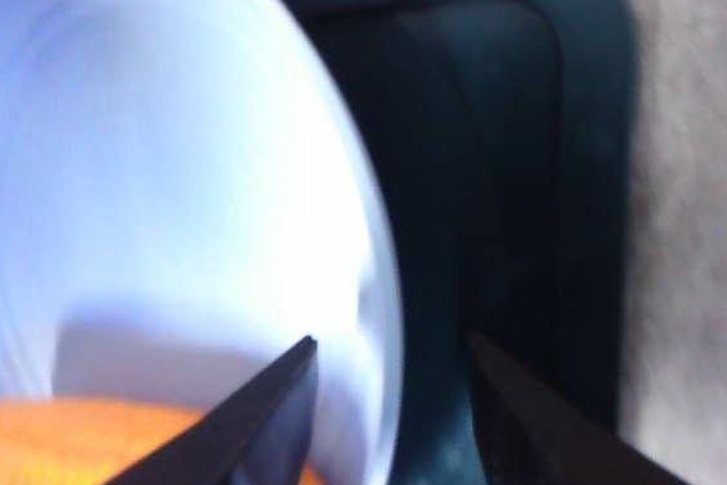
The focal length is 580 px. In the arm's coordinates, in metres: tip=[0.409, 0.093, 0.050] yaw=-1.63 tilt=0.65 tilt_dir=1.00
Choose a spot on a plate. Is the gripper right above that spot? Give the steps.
Plate: at (164, 164)
Going straight down, the gripper lands at: (395, 352)
Error right in the image ≈ -0.067 m
Error up in the image ≈ 0.040 m
Image right, in the arm's axes = (cos(yaw), sin(yaw)) = (cos(-1.63), sin(-1.63)) = (-0.059, -0.998)
Image up, in the arm's axes = (-sin(yaw), cos(yaw)) = (0.998, -0.059)
Move = error right × image right + error up × image up = -0.067 × (-0.059, -0.998) + 0.040 × (0.998, -0.059) = (0.044, 0.065) m
Goal = tip + move = (0.409, 0.093) + (0.044, 0.065) = (0.453, 0.158) m
Length of the move = √(0.044² + 0.065²) = 0.078 m
Lined up (within 0.02 m)? 0.078 ≥ 0.02, so no
